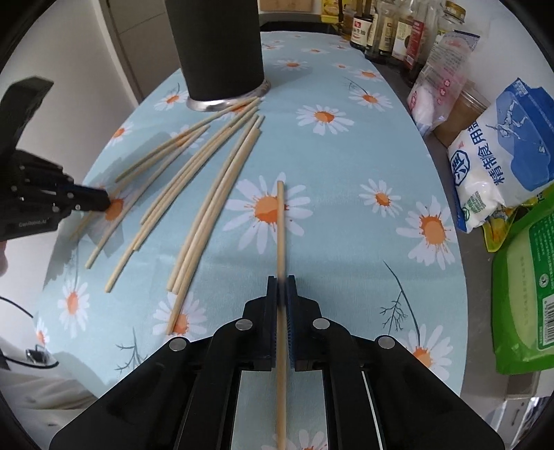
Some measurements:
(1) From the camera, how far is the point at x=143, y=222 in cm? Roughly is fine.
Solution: About 16 centimeters
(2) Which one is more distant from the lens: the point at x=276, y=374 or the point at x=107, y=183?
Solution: The point at x=107, y=183
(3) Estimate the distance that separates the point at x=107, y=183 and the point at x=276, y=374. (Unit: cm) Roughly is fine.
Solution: About 25 centimeters
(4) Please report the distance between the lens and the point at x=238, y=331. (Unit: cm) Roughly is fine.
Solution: About 7 centimeters
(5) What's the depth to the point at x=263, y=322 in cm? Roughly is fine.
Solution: About 8 centimeters
